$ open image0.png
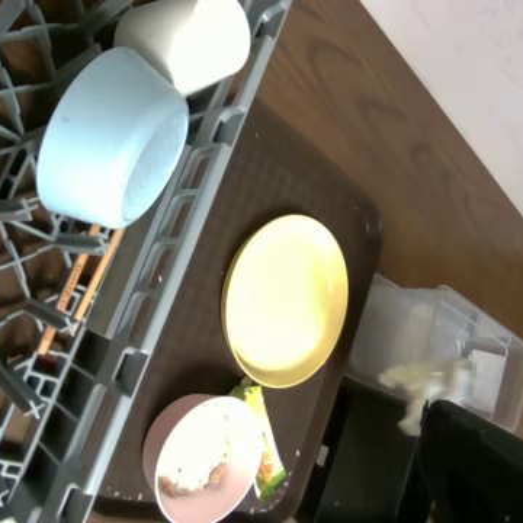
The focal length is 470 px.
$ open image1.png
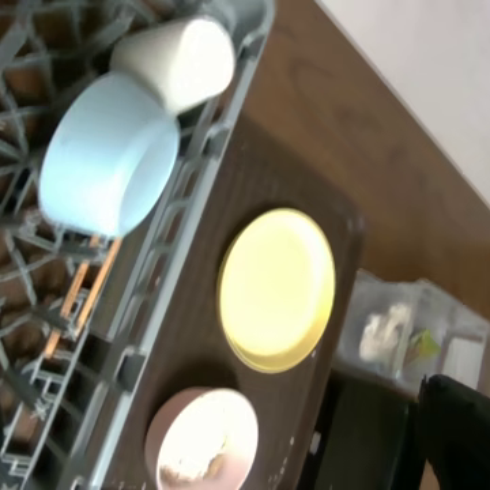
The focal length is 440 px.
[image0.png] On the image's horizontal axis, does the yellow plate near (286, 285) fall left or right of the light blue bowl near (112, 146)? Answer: Right
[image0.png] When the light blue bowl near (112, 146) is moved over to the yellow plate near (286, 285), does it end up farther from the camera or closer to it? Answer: Farther
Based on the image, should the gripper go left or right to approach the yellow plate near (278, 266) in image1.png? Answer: Right
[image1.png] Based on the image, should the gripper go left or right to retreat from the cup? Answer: Right
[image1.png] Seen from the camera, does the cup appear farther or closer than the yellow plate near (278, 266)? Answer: Closer
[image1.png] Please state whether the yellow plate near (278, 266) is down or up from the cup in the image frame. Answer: Down
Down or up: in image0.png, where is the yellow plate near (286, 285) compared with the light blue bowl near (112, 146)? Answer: Down
